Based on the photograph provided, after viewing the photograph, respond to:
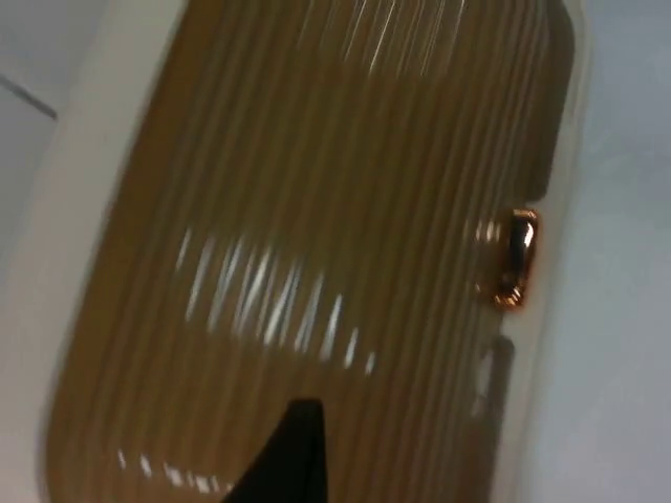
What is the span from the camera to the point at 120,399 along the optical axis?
230 millimetres

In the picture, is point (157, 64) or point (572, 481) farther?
point (572, 481)

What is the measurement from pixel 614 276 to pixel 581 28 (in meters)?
0.15

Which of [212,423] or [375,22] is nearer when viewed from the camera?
[212,423]

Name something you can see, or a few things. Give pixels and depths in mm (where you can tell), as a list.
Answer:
- lid (316, 210)
- handle (514, 257): 282 mm

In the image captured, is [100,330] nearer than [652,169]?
Yes

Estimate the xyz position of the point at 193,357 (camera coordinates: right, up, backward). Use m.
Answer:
(-0.053, -0.035, -0.235)

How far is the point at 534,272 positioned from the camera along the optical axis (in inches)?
11.00

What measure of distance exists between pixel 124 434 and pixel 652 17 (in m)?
0.43

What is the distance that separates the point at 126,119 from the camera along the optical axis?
0.23m

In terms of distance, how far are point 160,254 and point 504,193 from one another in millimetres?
154

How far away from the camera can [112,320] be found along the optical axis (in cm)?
23.1

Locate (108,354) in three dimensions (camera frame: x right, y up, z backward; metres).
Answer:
(-0.082, -0.033, -0.230)

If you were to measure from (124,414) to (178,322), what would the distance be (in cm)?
3.7

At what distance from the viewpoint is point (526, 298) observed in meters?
0.28

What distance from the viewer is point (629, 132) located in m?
0.42

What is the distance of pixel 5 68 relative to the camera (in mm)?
437

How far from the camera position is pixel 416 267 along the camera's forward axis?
0.27 meters
